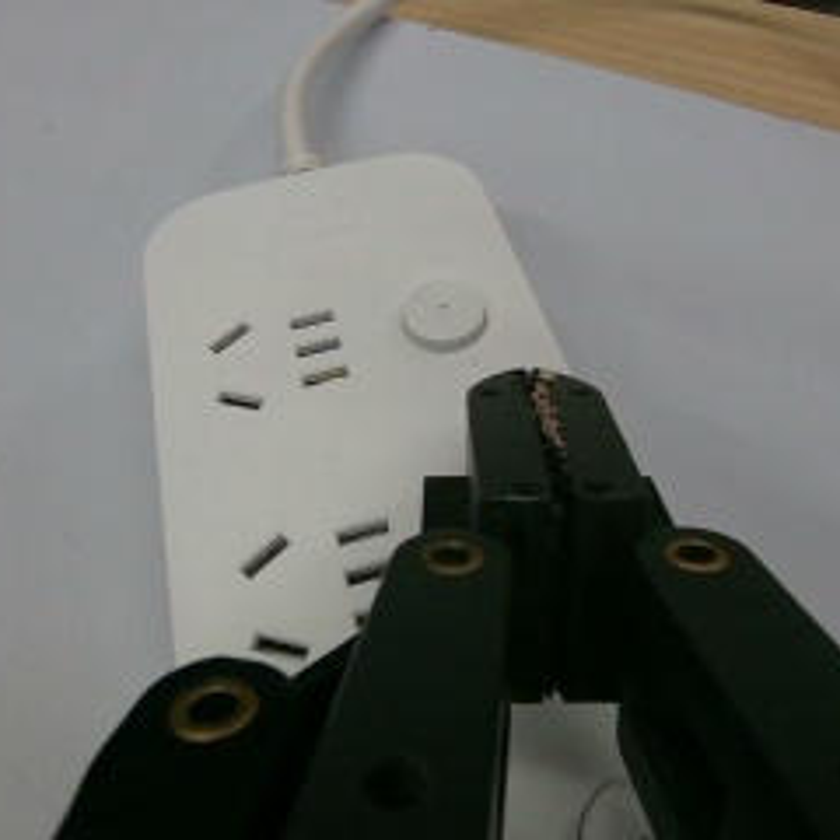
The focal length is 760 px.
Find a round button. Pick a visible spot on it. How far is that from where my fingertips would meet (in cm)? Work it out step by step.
Where the fingertips would meet: pixel (527, 464), depth ≈ 11.2 cm
Round button: pixel (446, 316), depth ≈ 12.9 cm
Forward = object depth − fingertip depth = 12.9 − 11.2 = 1.7 cm
Right of the fingertips ≈ -1.2 cm
Down from the fingertips ≈ -2.4 cm
Straight-line distance = √(forward² + right² + down²) = √(1.7² + (-1.2)² + (-2.4)²) = 3.2 cm
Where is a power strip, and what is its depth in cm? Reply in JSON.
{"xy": [306, 421], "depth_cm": 12.0}
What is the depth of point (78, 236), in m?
0.193
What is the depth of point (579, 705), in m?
0.080
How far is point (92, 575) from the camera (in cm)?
13.9
